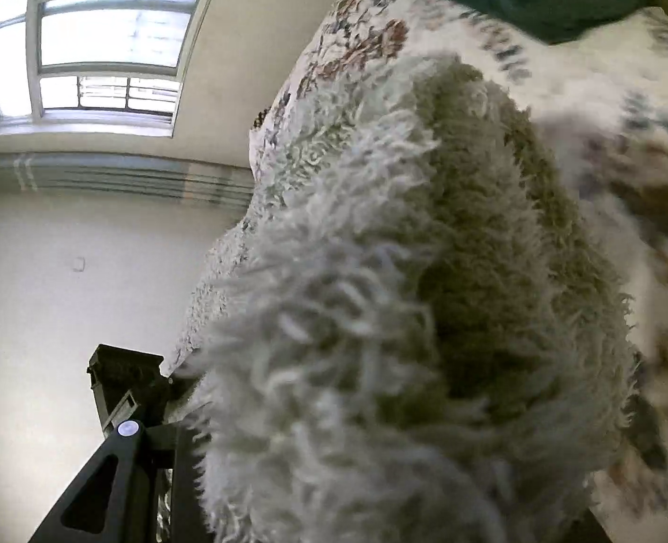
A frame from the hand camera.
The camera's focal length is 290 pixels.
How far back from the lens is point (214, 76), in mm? 1138 mm
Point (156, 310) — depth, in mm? 1775 mm
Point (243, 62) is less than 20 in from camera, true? No
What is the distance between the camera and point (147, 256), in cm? 186.4 cm
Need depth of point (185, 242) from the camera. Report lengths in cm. 206.5 cm
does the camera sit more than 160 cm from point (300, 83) No
